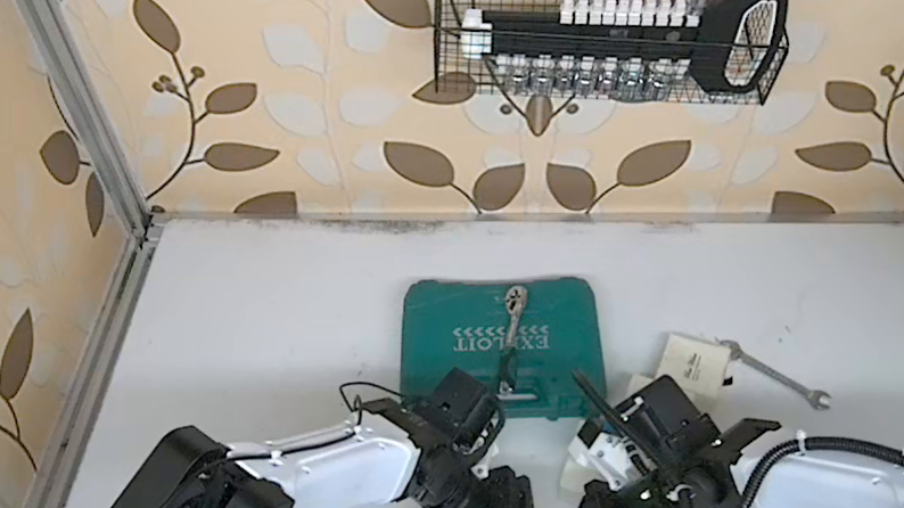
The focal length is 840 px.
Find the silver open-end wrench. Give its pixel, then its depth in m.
(819, 398), 1.032 m
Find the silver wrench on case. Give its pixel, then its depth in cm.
(515, 300), 104.8 cm
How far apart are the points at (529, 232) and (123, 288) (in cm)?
59.6
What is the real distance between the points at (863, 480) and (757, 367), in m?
0.506
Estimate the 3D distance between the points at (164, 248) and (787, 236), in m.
0.904
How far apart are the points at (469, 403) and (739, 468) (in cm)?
23.9
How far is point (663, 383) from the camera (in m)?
0.769
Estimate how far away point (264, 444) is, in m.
0.553
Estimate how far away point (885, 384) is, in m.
1.049
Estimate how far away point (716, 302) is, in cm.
112.3
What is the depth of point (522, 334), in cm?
103.3
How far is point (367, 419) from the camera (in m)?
0.676
